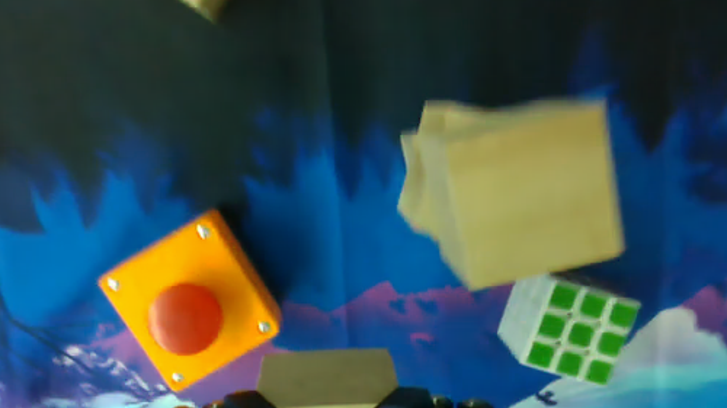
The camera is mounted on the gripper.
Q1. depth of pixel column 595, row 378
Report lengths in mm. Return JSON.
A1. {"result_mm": 399}

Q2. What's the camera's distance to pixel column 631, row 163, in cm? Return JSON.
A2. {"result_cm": 43.4}

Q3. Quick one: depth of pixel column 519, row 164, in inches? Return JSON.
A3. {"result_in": 9.8}

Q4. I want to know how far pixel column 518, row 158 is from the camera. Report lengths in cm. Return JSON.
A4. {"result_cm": 24.9}

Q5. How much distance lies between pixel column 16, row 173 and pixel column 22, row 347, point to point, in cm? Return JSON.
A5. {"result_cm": 11.6}

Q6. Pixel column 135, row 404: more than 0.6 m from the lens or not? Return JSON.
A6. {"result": false}

